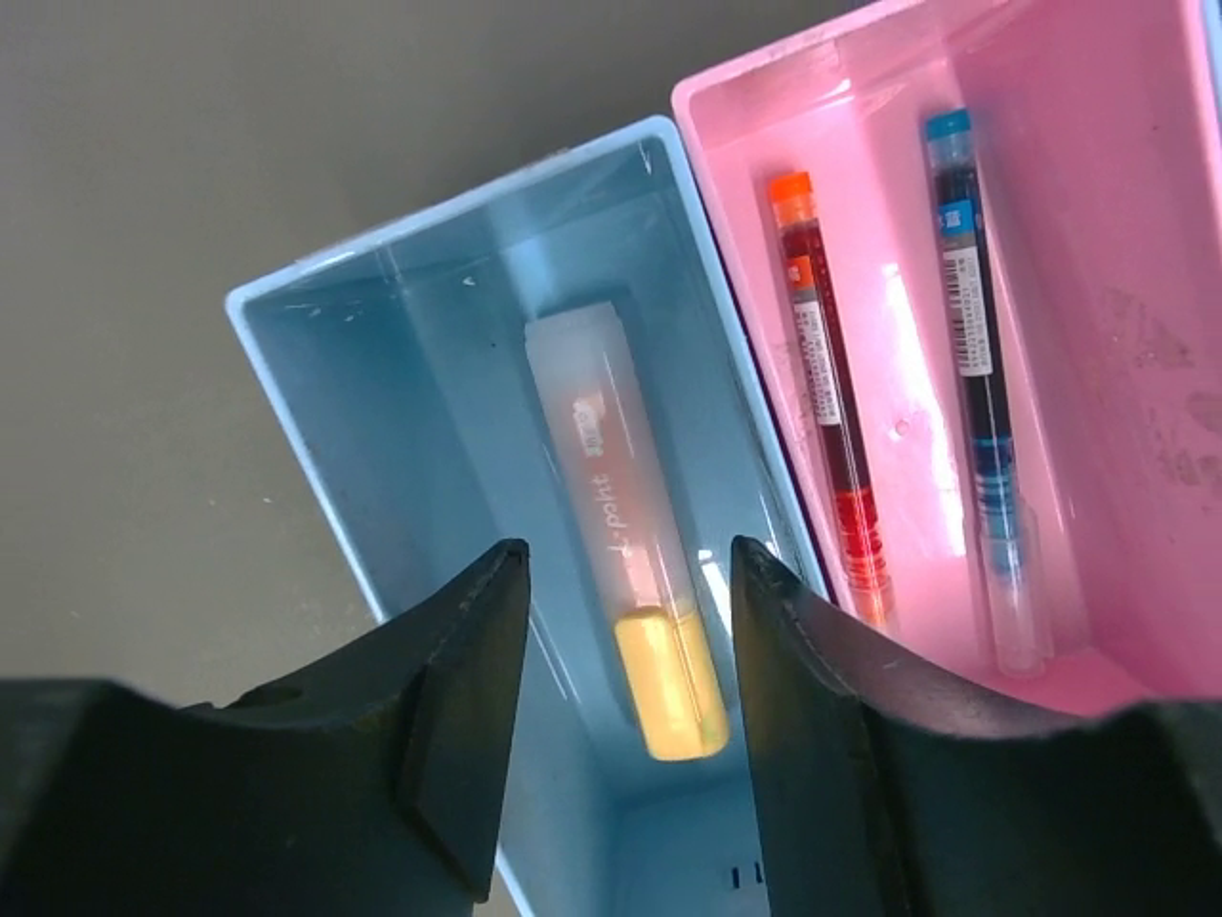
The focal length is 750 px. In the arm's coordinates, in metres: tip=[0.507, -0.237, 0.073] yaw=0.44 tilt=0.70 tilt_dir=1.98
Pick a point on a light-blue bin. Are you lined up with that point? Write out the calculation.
Light-blue bin: pixel (384, 344)
Spot straight below the gripper: (624, 517)
Offset right in the picture ~ -0.052 m
Offset up in the picture ~ 0.042 m
Picture right, in the arm's axes = (cos(yaw), sin(yaw)) = (cos(0.44), sin(0.44)) = (0.905, 0.426)
Picture up, in the arm's axes = (-sin(yaw), cos(yaw)) = (-0.426, 0.905)
Move = offset right * picture right + offset up * picture up = -0.052 * (0.905, 0.426) + 0.042 * (-0.426, 0.905) = (-0.065, 0.016) m
Goal = tip + move = (0.507, -0.237) + (-0.065, 0.016) = (0.442, -0.221) m
Distance to move = sqrt((-0.065)**2 + 0.016**2) = 0.067 m
Lined up (within 0.02 m)? 0.067 >= 0.02, so no
